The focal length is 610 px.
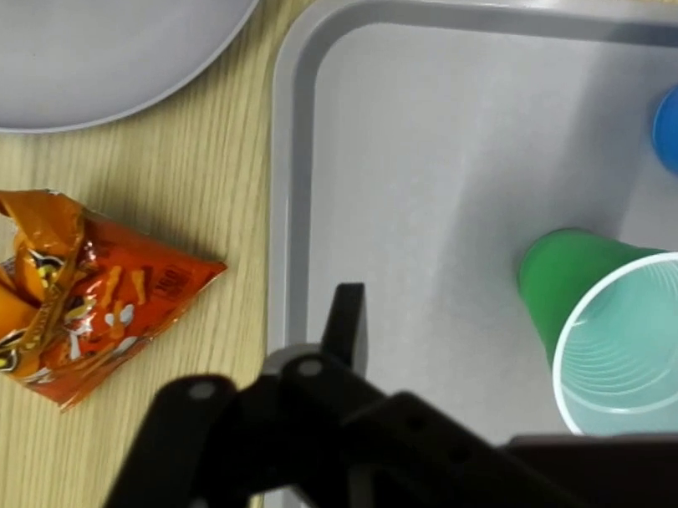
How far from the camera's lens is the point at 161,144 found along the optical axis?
1.092 ft

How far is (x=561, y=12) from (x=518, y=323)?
0.175 meters

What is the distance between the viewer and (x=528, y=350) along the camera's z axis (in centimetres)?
35.7

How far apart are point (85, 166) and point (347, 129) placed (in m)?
0.138

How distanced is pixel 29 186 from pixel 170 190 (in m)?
0.070

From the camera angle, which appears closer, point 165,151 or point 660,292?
point 660,292

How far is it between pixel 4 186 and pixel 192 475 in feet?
0.986

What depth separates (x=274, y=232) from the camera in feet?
1.075

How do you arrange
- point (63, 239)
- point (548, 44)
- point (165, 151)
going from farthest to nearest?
point (165, 151), point (548, 44), point (63, 239)

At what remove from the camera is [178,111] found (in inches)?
12.93

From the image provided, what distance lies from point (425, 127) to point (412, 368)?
0.465 ft

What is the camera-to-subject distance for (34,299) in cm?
30.3

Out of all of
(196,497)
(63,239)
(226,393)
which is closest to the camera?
(196,497)

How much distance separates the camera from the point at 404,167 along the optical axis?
1.085 feet

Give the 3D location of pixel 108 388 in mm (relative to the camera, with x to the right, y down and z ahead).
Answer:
(-129, 76, 368)

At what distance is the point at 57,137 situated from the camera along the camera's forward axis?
33.3 centimetres

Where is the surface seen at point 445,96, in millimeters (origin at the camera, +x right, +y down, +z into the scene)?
(57, -85, 320)

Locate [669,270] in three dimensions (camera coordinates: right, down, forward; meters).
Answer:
(0.157, 0.008, 0.274)

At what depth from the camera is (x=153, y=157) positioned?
0.335m

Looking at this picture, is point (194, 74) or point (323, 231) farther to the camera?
point (323, 231)

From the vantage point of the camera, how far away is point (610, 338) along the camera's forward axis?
31.8 centimetres

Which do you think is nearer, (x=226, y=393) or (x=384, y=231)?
(x=226, y=393)

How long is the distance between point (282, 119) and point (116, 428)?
205mm
